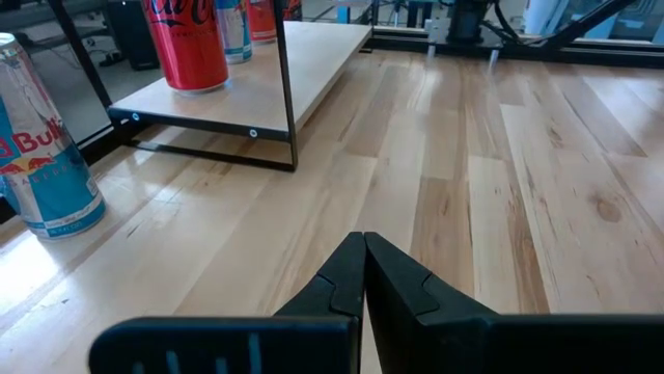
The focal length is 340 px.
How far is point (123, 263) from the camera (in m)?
0.237
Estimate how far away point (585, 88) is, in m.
0.482
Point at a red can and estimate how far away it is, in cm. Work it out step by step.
Position in the image: (181, 19)
Endpoints: (157, 49), (219, 36)
Size in the image = sqrt((219 - 157)^2 + (49 - 36)^2) = 63 px
True size ≈ 6.2 cm
Distance = focal length * true size / size in the image = 340 * 6.2 / 63 = 33.5 cm
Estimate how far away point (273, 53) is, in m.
0.475
